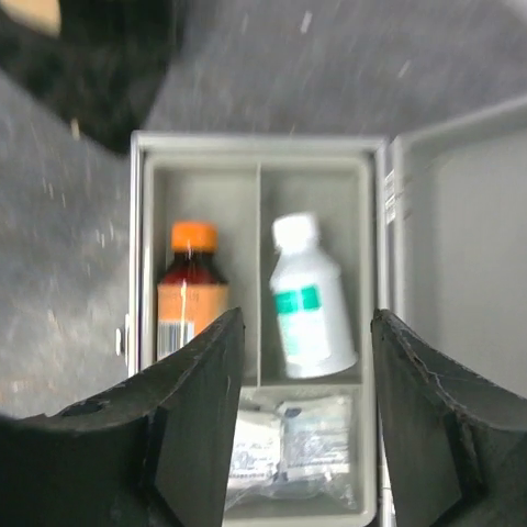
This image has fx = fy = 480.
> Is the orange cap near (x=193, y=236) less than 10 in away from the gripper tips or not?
Yes
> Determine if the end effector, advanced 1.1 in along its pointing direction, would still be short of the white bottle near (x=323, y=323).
Yes
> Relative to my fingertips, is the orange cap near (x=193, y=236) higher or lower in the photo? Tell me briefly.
In the photo, the orange cap near (x=193, y=236) appears higher than the fingertips.
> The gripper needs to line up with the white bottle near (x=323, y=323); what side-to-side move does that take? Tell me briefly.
About 0.3 in to the right.
